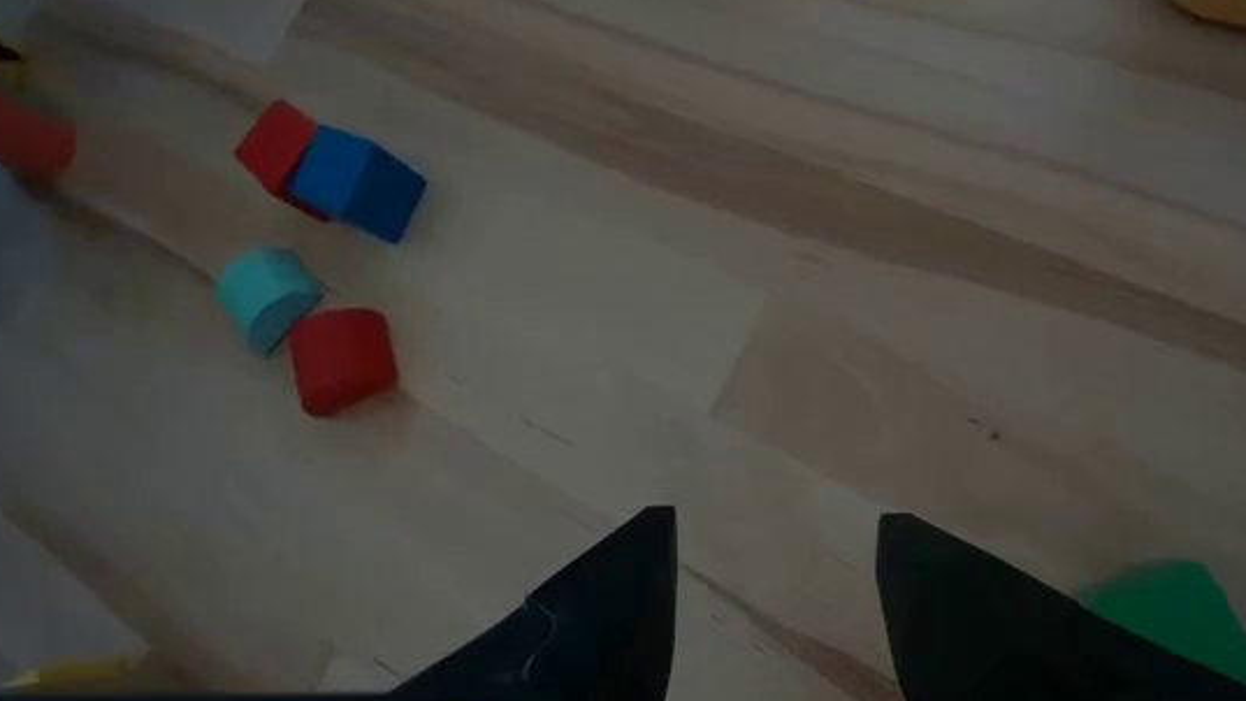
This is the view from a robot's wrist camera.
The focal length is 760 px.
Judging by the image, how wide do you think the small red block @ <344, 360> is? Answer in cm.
3.4 cm
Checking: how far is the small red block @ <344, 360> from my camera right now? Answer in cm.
27.9 cm
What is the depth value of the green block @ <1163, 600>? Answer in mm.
181 mm
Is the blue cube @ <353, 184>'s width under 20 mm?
no
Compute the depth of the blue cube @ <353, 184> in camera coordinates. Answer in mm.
278 mm
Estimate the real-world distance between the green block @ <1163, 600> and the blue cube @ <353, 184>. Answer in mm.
290 mm
